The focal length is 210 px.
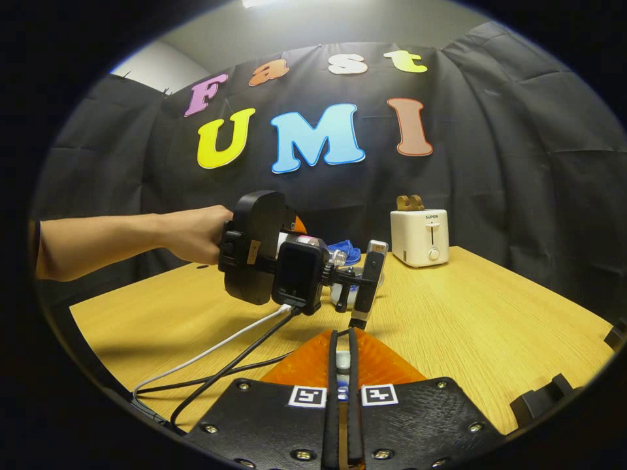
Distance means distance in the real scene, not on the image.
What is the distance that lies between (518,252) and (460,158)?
46.4 cm

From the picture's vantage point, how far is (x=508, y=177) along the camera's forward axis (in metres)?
0.473

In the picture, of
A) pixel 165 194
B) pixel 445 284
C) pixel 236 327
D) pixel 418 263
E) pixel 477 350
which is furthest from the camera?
pixel 165 194

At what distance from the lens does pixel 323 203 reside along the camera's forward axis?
0.736 metres

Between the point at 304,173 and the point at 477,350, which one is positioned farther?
the point at 304,173

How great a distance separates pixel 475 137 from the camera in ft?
1.805

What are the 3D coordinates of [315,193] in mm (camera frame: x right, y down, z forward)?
(4, -169, 736)

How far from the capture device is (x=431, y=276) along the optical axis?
410 mm

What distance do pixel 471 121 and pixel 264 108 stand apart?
0.882 m

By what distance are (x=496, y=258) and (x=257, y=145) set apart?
104.8cm

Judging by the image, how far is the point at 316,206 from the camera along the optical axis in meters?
0.743

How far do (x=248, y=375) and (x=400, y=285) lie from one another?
34.6 centimetres

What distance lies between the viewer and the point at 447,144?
625mm

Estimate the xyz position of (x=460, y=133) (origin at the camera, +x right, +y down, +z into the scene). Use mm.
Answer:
(573, -482, 594)

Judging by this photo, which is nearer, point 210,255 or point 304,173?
point 210,255

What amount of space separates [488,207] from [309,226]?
0.683 metres

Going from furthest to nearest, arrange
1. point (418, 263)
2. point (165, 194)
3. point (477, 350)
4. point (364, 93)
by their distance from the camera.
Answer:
point (165, 194)
point (364, 93)
point (418, 263)
point (477, 350)

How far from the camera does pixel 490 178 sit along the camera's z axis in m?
0.536

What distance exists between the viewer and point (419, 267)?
487 millimetres

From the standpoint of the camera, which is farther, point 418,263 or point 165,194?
point 165,194

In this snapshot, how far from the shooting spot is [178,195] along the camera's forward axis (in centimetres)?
81.5

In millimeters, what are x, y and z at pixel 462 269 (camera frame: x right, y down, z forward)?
(363, 96, 413)

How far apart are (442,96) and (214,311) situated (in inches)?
45.85
